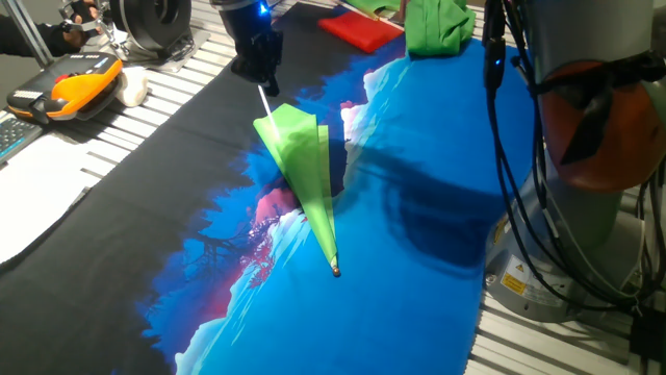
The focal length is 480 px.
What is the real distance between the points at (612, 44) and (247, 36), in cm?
49.4
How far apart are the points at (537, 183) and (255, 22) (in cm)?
47.3
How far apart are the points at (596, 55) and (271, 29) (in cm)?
49.6
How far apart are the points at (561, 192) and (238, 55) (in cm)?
49.7
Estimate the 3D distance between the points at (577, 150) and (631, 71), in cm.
8.8
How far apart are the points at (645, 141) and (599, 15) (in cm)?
12.9
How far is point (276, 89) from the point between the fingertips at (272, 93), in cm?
1.1
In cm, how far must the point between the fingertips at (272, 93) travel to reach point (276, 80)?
2.6
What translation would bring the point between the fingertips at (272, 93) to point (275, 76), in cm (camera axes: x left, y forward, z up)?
-0.8, -2.1, 2.4
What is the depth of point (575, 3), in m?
0.448
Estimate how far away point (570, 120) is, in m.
0.488
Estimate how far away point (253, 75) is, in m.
0.762
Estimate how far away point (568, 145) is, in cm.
49.8
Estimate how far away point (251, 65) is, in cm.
78.3
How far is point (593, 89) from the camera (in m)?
0.466
